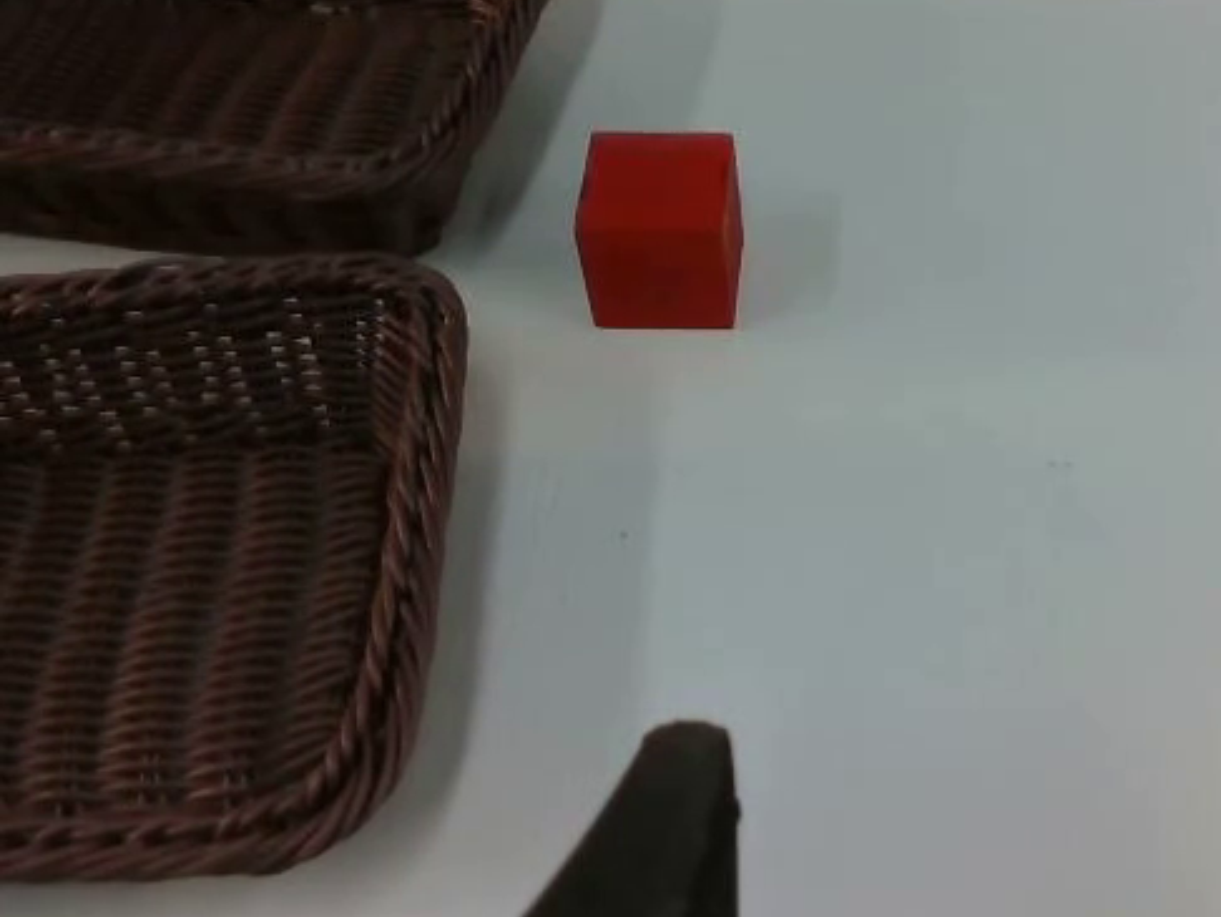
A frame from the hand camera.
> Can you tell whether the red cube is broader than 2.7 cm?
Yes.
> What distance is the red cube from the camera at? [centimetres]
50.0
